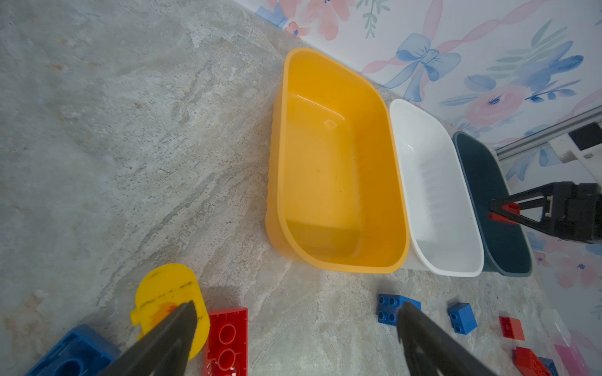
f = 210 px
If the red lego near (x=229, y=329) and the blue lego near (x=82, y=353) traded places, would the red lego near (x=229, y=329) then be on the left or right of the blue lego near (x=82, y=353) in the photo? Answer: left
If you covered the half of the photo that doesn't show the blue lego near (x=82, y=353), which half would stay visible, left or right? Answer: left
